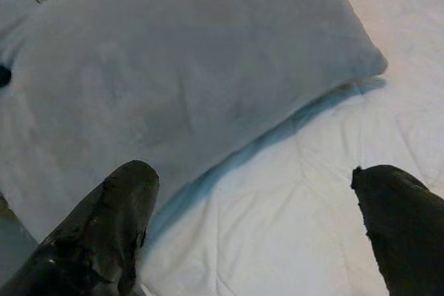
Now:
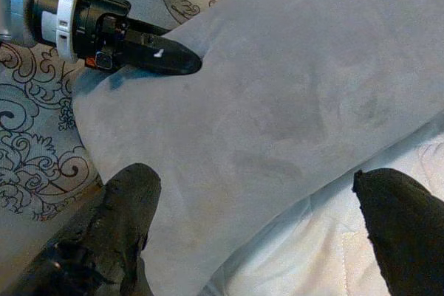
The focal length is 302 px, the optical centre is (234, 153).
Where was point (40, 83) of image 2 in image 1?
out of view
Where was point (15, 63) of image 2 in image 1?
out of view
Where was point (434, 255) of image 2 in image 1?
on the gripper
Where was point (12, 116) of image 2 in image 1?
out of view
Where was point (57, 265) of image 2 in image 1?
on the gripper
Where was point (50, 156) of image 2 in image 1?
out of view
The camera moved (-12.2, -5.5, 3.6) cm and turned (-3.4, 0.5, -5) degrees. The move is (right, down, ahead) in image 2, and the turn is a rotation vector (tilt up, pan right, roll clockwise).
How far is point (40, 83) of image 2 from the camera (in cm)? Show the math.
Match in image 1: out of view, so can't triangulate
Depth by eye ≈ 31.0 cm
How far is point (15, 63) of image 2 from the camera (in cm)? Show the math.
Match in image 1: out of view, so can't triangulate
Depth by eye ≈ 29.2 cm
